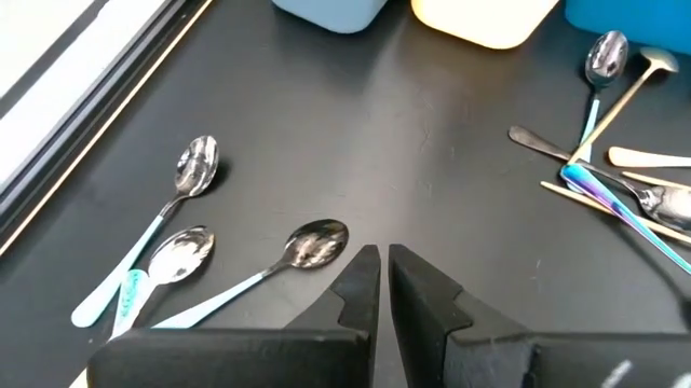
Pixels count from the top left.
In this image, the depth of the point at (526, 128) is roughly 31.5 cm.
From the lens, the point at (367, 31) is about 35.8 cm away.
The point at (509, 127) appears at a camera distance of 31.6 cm.
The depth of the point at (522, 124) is 31.6 cm.
